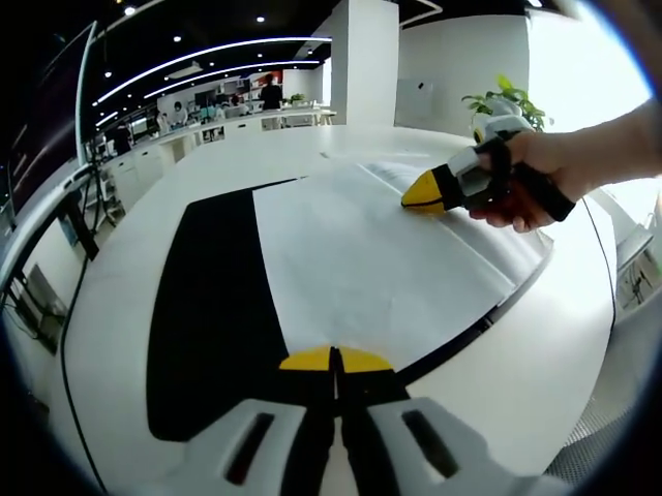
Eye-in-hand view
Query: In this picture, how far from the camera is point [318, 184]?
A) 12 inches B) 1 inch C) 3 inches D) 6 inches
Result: A
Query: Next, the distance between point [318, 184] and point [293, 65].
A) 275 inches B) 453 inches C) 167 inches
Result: A
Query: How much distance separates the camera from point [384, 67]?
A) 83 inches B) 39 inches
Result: A
